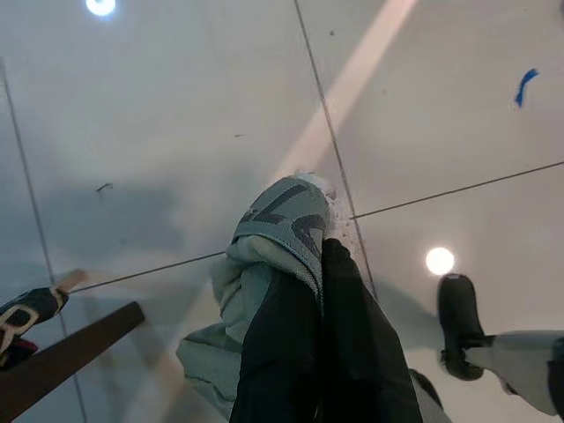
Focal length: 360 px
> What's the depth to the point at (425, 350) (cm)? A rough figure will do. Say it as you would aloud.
Sixty-eight centimetres.
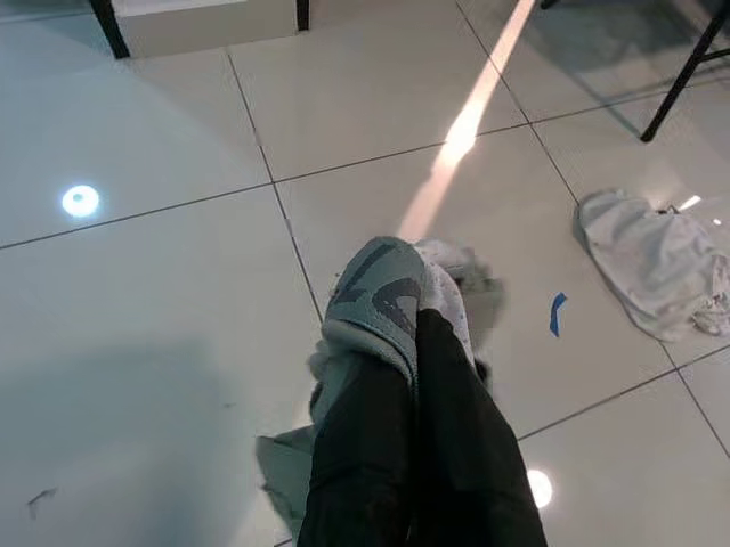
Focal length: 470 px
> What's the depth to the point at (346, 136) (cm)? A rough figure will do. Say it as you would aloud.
Ninety centimetres.
